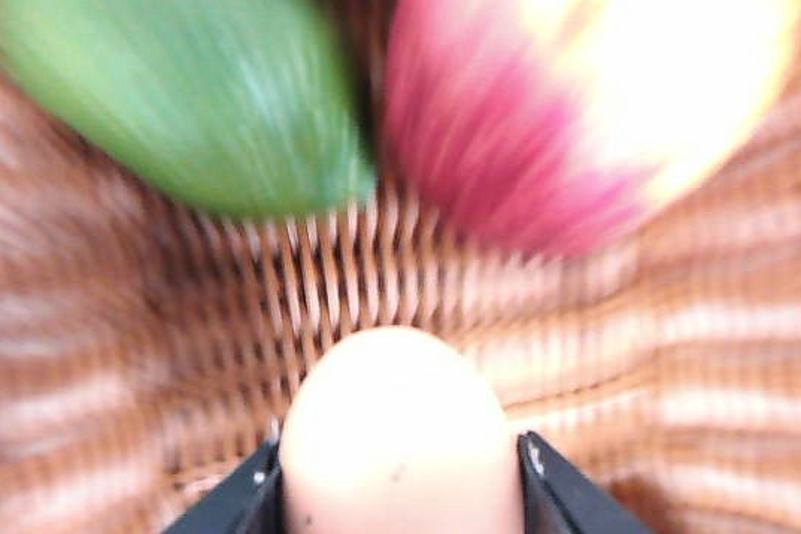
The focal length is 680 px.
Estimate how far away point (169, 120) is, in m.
0.126
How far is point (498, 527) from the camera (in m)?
0.111
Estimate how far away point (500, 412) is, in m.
0.119
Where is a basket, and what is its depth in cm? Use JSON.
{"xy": [115, 340], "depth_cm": 16.2}
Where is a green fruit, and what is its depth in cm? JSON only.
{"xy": [178, 49], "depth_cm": 12.2}
